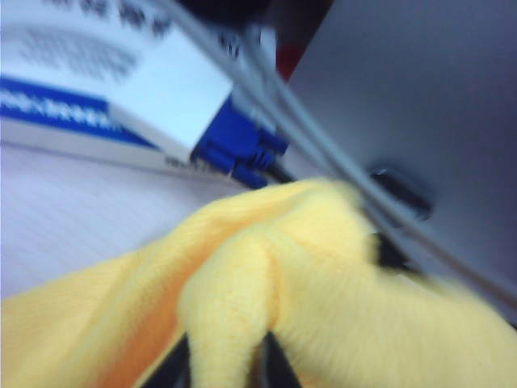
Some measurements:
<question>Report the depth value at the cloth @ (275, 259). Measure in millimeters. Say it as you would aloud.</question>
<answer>one hundred nineteen millimetres</answer>
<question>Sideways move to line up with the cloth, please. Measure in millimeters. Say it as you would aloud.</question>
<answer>right twelve millimetres</answer>
